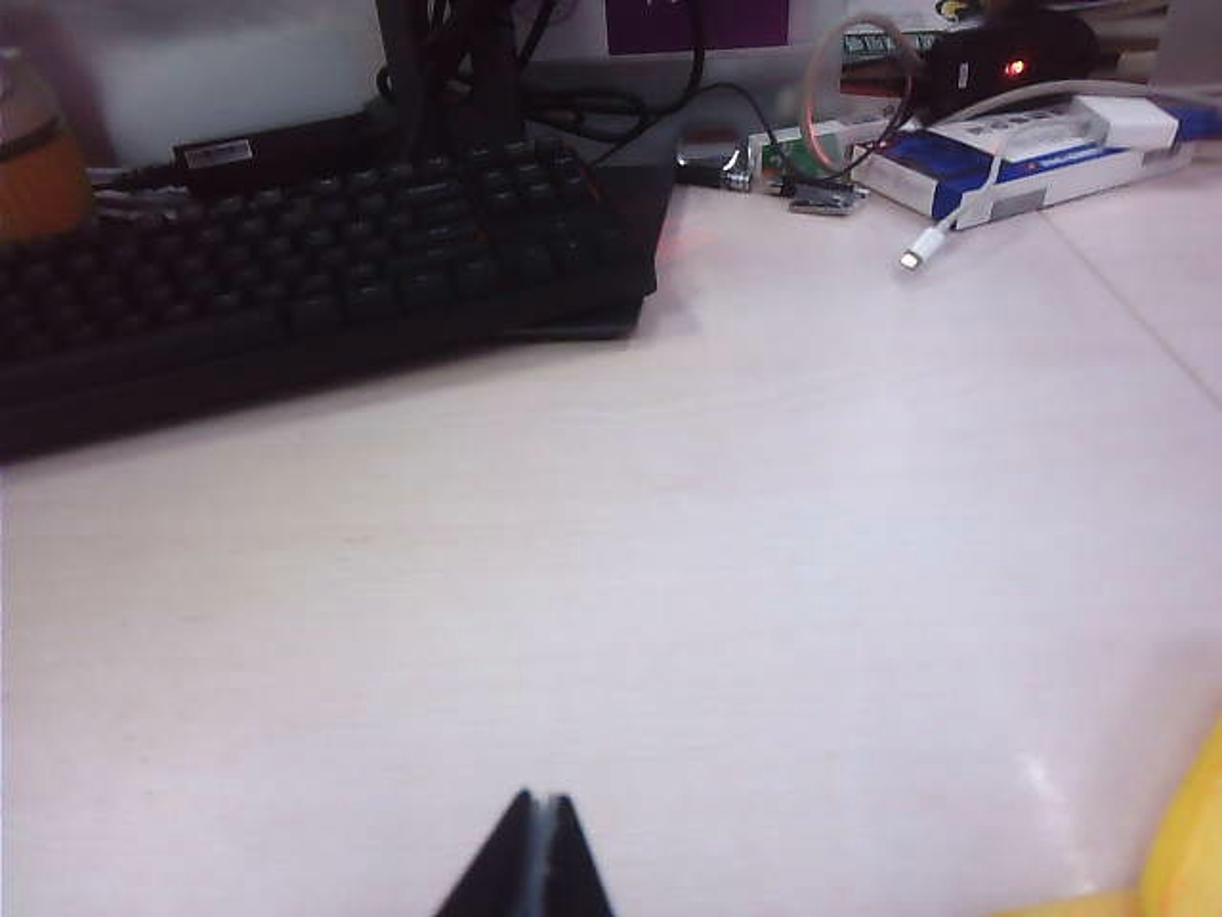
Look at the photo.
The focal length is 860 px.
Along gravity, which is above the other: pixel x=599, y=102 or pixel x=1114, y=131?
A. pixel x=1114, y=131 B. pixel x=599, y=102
B

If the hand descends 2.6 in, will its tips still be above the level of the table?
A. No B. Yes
B

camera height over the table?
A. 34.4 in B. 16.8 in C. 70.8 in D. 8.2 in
D

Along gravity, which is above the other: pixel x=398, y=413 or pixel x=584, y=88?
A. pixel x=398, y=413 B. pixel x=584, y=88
B

